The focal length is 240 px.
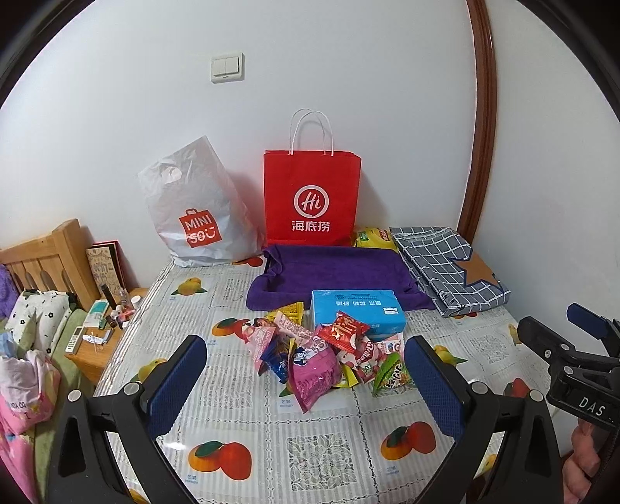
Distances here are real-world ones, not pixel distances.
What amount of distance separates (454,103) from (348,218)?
1.792 feet

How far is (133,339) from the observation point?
355 mm

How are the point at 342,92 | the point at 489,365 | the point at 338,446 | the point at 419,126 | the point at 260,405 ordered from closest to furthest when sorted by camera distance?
the point at 338,446
the point at 260,405
the point at 489,365
the point at 342,92
the point at 419,126

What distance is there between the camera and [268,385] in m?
0.316

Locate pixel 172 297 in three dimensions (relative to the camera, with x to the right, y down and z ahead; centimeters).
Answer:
(-29.6, 6.4, 46.7)

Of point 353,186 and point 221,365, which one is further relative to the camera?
point 353,186

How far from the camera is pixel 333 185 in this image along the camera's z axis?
1.770 feet

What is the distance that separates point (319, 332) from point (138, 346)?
13.02 inches

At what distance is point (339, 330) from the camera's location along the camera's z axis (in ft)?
1.030

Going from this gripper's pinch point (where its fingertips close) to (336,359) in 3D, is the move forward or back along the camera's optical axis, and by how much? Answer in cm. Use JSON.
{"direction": "forward", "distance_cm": 17.2}

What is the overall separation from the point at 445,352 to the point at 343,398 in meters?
0.215

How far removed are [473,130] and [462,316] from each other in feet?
2.047

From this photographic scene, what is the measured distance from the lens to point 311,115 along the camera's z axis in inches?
21.19

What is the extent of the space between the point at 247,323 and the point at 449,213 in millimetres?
764

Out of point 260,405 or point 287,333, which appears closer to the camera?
point 260,405

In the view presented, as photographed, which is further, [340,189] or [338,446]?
[340,189]

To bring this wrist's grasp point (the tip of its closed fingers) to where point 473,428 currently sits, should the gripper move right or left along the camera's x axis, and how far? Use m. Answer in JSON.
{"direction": "right", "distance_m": 0.050}

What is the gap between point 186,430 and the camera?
0.233 meters

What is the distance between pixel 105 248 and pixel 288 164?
27.68 inches

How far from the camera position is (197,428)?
240mm

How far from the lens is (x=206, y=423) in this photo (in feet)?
0.820

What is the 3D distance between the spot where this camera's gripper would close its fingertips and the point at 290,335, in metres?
0.247

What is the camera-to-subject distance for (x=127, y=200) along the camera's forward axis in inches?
23.37

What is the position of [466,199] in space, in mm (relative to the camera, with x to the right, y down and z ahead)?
(575, -249, 683)

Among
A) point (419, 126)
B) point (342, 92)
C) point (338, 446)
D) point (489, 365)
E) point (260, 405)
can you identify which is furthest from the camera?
point (419, 126)

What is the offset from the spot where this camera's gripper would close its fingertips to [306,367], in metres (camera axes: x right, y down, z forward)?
(0.001, 0.092, 0.161)

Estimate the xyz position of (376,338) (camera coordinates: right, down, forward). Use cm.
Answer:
(11.9, 11.5, 37.4)
